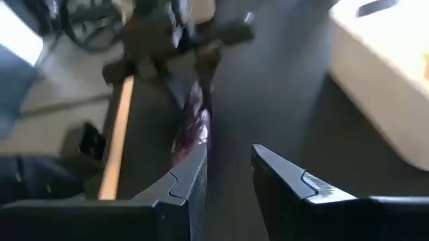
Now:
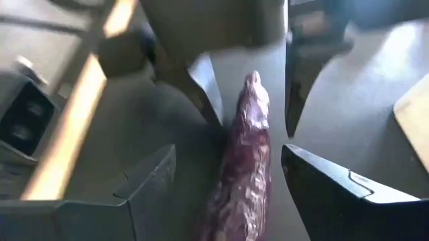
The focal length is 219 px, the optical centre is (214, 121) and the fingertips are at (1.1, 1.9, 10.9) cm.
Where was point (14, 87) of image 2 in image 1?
[82, 131]
